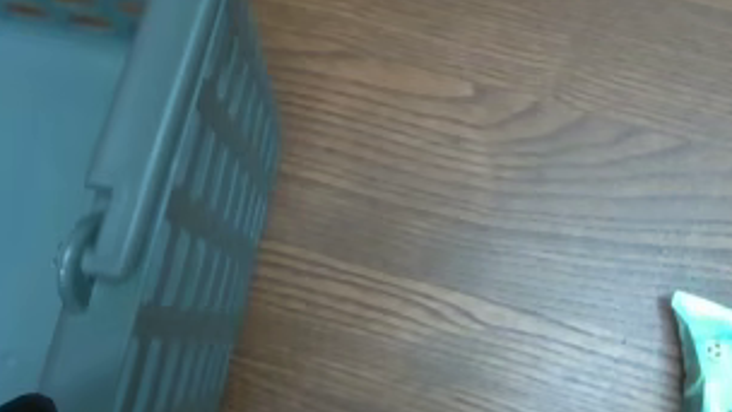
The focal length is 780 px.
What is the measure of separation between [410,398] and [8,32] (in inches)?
12.64

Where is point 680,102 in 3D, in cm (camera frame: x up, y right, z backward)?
(6.3, 19.1, -45.3)

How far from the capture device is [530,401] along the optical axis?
0.430m

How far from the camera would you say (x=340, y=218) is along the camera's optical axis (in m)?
0.461

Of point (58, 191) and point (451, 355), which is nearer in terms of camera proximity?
point (451, 355)

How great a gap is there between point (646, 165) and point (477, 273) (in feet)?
0.392

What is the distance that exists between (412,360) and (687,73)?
238 mm

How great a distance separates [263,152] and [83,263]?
215 millimetres

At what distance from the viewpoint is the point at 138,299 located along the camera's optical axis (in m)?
0.193

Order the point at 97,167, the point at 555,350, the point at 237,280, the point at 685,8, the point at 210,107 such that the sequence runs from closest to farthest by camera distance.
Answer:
the point at 97,167 < the point at 210,107 < the point at 237,280 < the point at 555,350 < the point at 685,8

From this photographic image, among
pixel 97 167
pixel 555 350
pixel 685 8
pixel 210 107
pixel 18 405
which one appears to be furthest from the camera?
pixel 685 8

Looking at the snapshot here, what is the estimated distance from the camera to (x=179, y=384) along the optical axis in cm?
31.6

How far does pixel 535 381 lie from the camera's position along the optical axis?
43.2cm

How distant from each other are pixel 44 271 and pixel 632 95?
0.355 m

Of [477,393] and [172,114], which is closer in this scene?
[172,114]

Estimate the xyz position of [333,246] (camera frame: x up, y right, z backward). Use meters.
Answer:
(-0.023, -0.017, -0.458)

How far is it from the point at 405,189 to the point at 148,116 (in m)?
0.288

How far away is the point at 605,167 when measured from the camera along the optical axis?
1.479 ft

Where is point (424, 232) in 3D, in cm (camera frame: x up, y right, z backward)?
(-1.5, 3.5, -45.4)

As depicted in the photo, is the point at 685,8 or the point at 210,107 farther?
the point at 685,8

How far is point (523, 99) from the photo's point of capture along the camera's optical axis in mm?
464

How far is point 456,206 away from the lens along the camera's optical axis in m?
0.456

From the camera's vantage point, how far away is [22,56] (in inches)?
19.32
